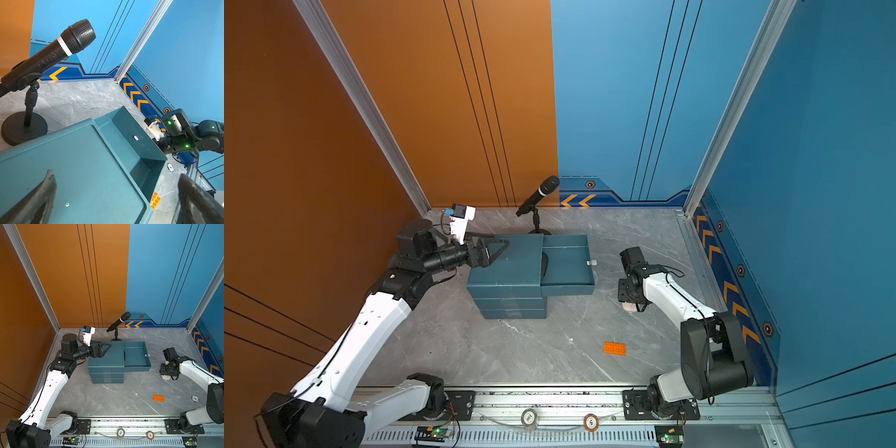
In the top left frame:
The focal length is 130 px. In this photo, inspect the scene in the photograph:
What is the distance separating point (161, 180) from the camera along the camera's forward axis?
1.763 feet

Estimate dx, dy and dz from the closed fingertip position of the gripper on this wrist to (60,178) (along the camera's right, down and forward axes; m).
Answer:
(-0.072, 0.031, 0.072)

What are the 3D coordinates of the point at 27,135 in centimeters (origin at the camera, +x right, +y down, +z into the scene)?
(-24.5, 6.3, 38.0)

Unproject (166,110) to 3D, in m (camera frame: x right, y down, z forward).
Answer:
(0.344, -0.009, 0.770)

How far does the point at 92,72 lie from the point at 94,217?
69.6cm

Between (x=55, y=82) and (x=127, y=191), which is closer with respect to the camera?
(x=127, y=191)

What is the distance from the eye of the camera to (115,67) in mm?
863

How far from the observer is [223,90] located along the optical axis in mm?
573

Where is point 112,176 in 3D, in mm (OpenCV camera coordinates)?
(0, 96, 203)

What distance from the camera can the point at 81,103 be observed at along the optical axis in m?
0.591

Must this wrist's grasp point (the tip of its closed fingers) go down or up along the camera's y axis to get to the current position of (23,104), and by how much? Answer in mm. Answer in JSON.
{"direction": "up", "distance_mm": 75}

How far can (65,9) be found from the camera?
432 mm

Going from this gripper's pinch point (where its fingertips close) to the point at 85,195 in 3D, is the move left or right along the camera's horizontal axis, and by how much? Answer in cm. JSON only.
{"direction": "left", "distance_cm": 3.9}

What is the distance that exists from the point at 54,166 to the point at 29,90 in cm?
20.9

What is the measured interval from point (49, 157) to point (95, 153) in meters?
0.068

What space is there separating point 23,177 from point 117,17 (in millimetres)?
650

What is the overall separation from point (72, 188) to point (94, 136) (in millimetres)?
87

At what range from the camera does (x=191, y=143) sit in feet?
1.186

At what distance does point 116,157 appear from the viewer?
22.3cm

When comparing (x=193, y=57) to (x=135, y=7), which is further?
(x=193, y=57)

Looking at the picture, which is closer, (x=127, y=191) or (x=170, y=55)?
(x=127, y=191)

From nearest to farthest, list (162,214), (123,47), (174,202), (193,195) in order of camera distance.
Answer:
1. (193,195)
2. (162,214)
3. (174,202)
4. (123,47)

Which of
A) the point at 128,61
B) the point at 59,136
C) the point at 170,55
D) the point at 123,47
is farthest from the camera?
the point at 128,61

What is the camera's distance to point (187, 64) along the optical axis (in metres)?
0.648

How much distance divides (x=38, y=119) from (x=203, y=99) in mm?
758

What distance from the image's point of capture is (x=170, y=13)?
2.138 ft

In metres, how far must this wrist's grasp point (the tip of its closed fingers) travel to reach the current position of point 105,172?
0.114
